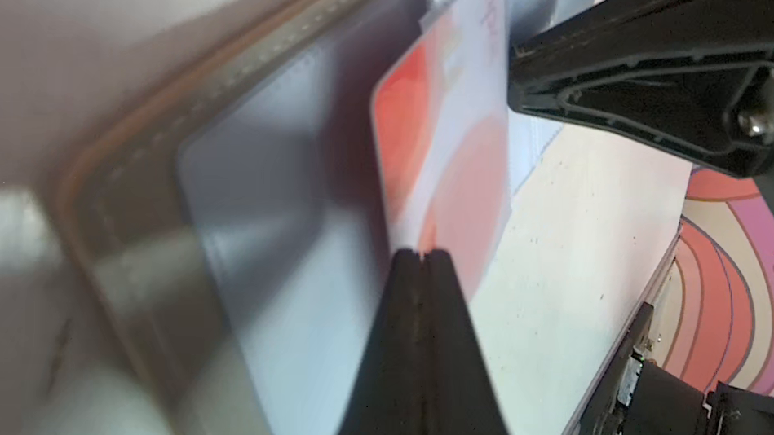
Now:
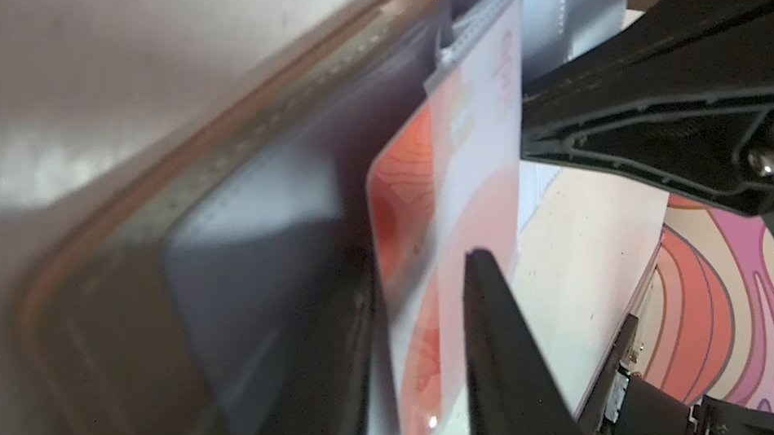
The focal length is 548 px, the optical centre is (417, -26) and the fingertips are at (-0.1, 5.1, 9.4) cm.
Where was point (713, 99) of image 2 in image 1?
[699, 56]
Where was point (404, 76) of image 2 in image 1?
[395, 16]
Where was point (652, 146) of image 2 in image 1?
[648, 108]
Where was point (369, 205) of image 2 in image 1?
[371, 128]
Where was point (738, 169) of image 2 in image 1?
[728, 130]
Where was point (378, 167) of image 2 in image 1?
[378, 95]
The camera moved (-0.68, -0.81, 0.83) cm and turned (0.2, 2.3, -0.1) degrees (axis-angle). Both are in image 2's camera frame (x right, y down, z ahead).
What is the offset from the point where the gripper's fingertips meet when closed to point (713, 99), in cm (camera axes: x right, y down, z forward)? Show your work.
Match in image 1: (699, 56)
Lens distortion: small
With the camera's turn undone = (699, 56) rotated by (-0.2, -2.3, 0.1) degrees = (672, 57)
Disparity in y = 57 - 99 = -42 px
Pixels from centre = 57 - (-26) = 83 px
Depth = (focal length · move down - pixels from centre · move ahead) / disparity = (548 · (-0.81) - 83 · 0.83) / (-42) = (-443.88 - 68.89) / (-42) = -512.77 / (-42) = 12.2 cm
Right of the camera ≈ 6.6 cm
Down from the camera ≈ 2.6 cm
Offset = (right, down, depth) - fingertips = (6.6, 2.6, 12.2) - (-0.1, 5.1, 9.4) = (6.7, -2.5, 2.8) cm
Is that point where the fingertips would close? no
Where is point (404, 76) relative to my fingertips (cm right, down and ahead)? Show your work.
Match in image 1: (395, 16)
Lens distortion: small, but non-square pixels can throw off triangulation
Depth ≈ 9.6 cm
Right of the camera = (x - centre x) · depth / focal length = (404 - 417) · 9.6 / 548 = -0.2 cm
Down from the camera = (y - centre y) · depth / focal length = (76 - (-26)) · 9.6 / 548 = 1.8 cm
Offset = (right, down, depth) - fingertips = (-0.2, 1.8, 9.6) - (-0.1, 5.1, 9.4) = (-0.1, -3.3, 0.2) cm
Is that point where the fingertips would close? no
